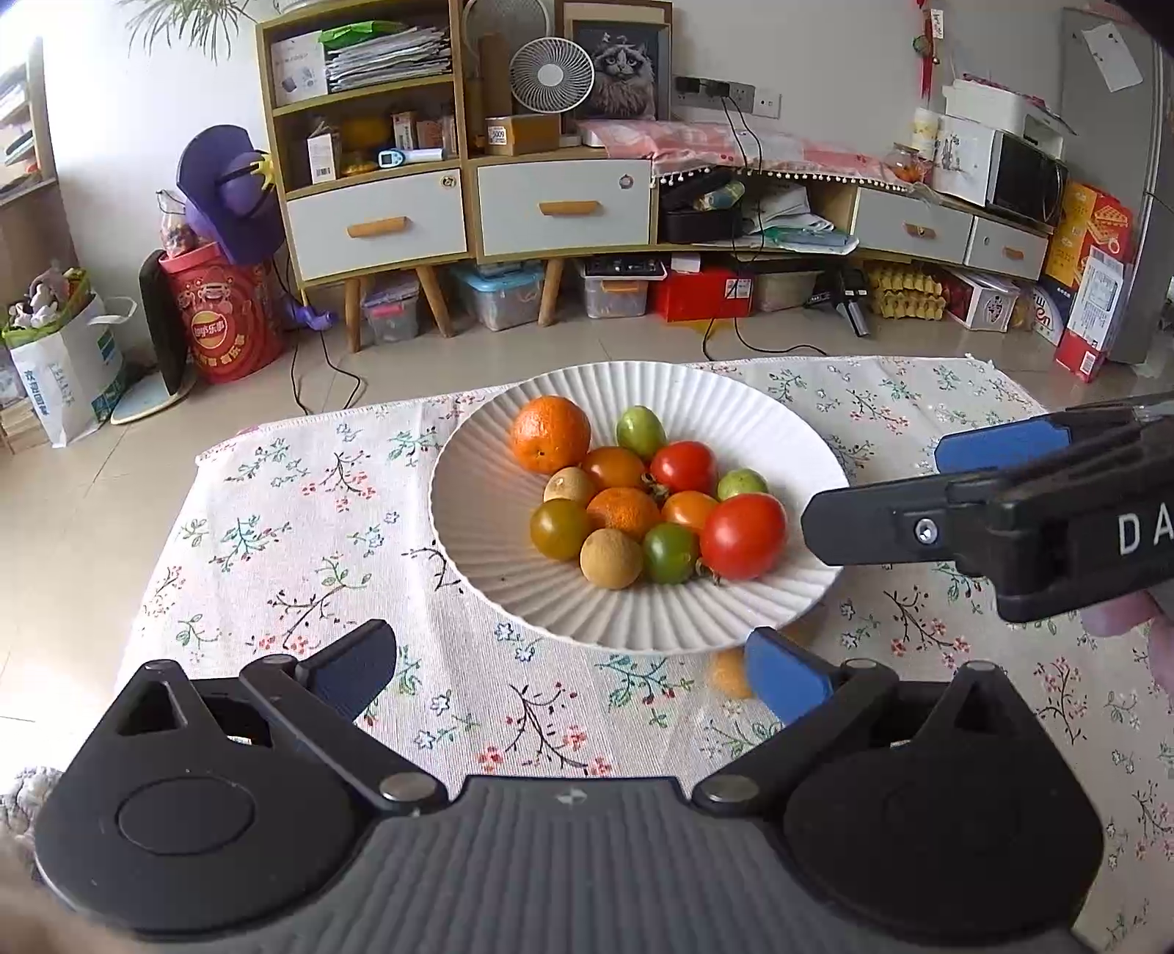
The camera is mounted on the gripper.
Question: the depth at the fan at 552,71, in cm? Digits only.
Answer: 88.7

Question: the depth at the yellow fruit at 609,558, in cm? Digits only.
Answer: 23.1

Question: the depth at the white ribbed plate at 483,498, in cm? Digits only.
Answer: 27.2

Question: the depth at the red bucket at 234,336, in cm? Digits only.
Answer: 104.6

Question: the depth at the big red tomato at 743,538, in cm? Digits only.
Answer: 21.6

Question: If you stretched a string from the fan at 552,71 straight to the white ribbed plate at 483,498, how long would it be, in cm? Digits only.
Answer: 109.2

